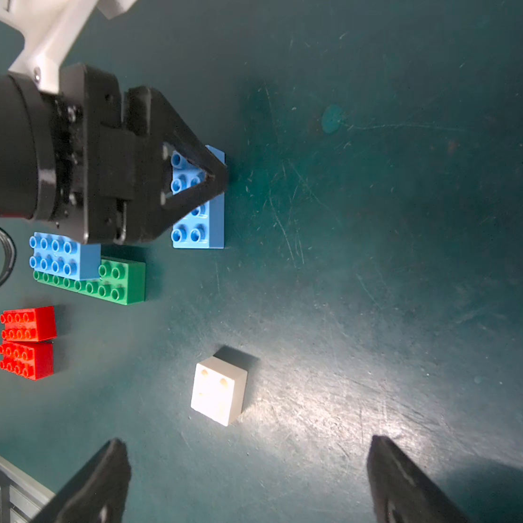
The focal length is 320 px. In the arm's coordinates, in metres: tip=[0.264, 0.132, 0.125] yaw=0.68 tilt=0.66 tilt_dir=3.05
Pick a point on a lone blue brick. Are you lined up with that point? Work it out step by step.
Lone blue brick: pixel (210, 231)
Where the gripper would land if it went straight down: (330, 363)
Offset right in the picture ~ -0.077 m
Offset up in the picture ~ 0.080 m
Picture right, in the arm's axes = (cos(yaw), sin(yaw)) = (cos(0.68), sin(0.68)) = (0.778, 0.629)
Picture up, in the arm's axes = (-sin(yaw), cos(yaw)) = (-0.629, 0.778)
Move = offset right * picture right + offset up * picture up = -0.077 * (0.778, 0.629) + 0.080 * (-0.629, 0.778) = (-0.110, 0.014) m
Goal = tip + move = (0.264, 0.132) + (-0.110, 0.014) = (0.154, 0.146) m
Length of the move = sqrt((-0.110)**2 + 0.014**2) = 0.111 m
Lined up (within 0.02 m)? 0.111 >= 0.02, so no
